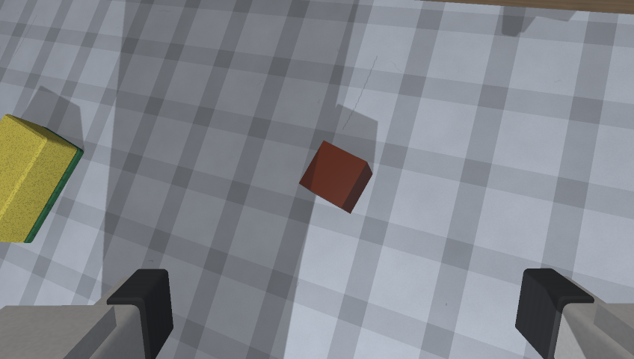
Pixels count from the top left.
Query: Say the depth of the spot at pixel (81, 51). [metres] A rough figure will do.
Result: About 0.36 metres.
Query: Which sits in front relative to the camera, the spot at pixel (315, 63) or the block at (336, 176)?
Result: Pretty sure it's the block at (336, 176).
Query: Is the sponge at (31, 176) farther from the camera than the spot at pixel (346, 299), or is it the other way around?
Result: That would be the sponge at (31, 176).
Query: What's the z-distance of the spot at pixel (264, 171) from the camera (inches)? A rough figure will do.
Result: Depth: 11 inches.
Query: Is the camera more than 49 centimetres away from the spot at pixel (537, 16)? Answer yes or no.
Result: no
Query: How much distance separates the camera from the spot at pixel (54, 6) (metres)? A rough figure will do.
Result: Depth: 0.39 metres.
